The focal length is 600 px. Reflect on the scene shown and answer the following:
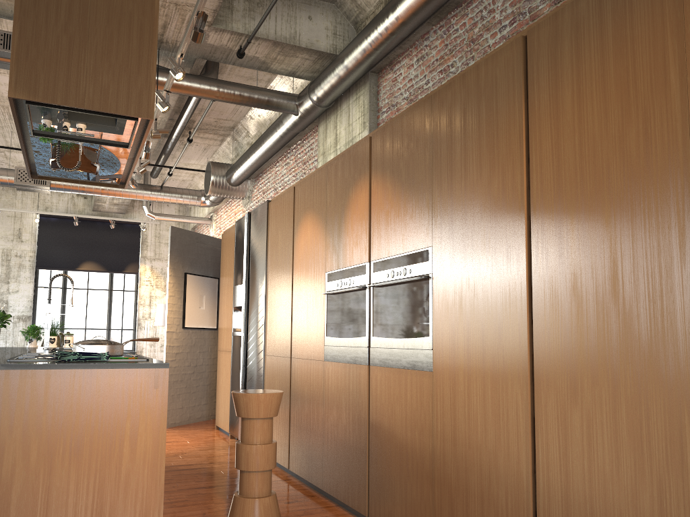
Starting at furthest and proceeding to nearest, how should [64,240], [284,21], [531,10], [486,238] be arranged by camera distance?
[64,240], [284,21], [531,10], [486,238]

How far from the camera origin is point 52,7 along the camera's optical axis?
2.93 m

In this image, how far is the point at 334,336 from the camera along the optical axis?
5.16m

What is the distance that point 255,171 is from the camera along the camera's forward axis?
1019 centimetres

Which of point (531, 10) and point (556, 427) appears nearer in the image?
point (556, 427)

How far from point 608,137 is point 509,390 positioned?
1.32 metres

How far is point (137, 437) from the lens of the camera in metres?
2.87

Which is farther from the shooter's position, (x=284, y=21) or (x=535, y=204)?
(x=284, y=21)

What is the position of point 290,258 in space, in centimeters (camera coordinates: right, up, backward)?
(-58, 20, -632)

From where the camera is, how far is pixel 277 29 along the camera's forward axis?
261 inches

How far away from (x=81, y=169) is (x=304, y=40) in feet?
11.7

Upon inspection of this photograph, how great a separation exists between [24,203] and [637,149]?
15.8 metres

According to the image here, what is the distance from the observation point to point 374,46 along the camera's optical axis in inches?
228

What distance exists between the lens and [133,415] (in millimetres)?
2868

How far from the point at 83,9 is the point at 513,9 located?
318 cm

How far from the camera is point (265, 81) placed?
9047 mm

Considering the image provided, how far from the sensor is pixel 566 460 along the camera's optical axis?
8.90ft

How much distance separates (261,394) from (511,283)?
7.34ft

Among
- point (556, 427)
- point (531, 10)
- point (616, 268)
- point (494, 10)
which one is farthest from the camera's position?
point (494, 10)

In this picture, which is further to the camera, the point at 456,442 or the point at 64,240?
the point at 64,240

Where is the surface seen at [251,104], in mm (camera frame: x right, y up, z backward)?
(-1148, 2131, -7346)

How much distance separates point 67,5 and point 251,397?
9.29 feet

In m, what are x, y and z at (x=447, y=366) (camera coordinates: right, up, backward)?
(0.62, -0.54, -3.60)
